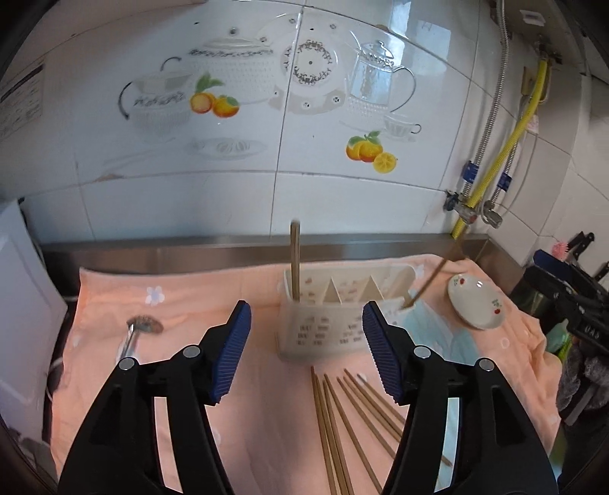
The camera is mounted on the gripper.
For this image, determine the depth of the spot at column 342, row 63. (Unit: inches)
Somewhere near 9.6 in.
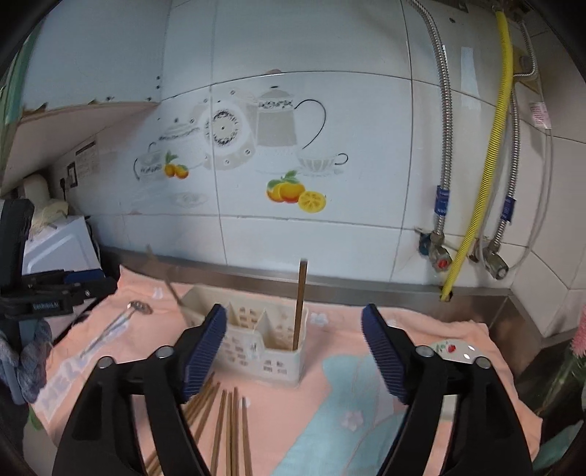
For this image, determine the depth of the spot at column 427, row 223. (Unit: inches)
Somewhere near 13.1 in.
